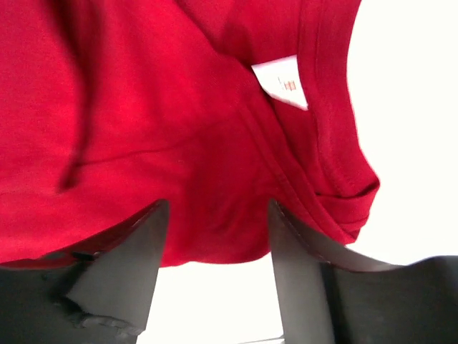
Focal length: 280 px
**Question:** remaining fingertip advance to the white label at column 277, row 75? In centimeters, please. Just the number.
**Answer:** 5.0

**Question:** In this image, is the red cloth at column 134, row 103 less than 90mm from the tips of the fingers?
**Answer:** yes

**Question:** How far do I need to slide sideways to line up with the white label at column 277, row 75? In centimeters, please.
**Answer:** right 3.1

